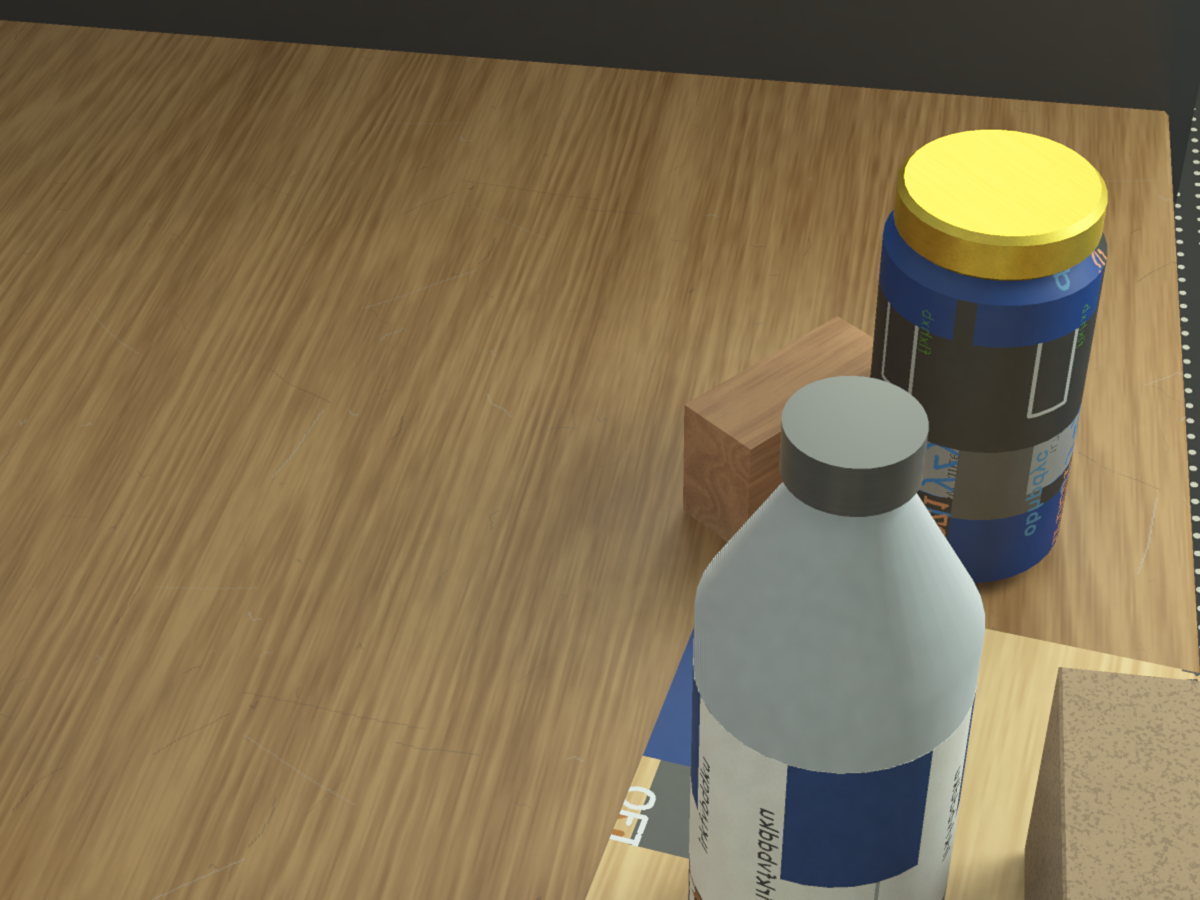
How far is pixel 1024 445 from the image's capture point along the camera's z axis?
595mm

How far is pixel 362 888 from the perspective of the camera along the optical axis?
55.0cm

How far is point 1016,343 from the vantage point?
56.9 cm

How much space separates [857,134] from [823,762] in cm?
45.2

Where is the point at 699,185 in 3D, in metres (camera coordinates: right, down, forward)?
(0.040, -0.106, 0.813)

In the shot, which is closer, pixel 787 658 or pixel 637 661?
pixel 787 658

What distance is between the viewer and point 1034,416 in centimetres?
58.9

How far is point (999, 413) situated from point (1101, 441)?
4.62 inches

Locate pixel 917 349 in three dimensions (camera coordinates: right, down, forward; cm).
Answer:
(9.1, -2.9, 58.2)

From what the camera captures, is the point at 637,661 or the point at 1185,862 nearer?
the point at 1185,862

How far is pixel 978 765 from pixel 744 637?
0.171 meters

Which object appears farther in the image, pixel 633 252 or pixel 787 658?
pixel 633 252

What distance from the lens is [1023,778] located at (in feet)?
1.887

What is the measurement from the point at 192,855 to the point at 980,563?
0.249m

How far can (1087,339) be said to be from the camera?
0.586m

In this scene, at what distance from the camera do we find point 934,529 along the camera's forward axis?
43.6 centimetres

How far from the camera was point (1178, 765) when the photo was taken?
0.482 m

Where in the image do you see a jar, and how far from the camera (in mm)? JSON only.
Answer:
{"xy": [993, 332], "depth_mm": 566}
